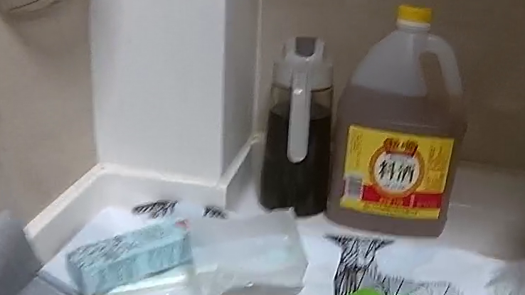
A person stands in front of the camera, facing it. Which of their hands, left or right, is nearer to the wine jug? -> Left.
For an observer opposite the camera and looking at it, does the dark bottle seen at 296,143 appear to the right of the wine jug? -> Yes.
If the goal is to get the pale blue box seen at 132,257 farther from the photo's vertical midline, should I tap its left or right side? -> Right.
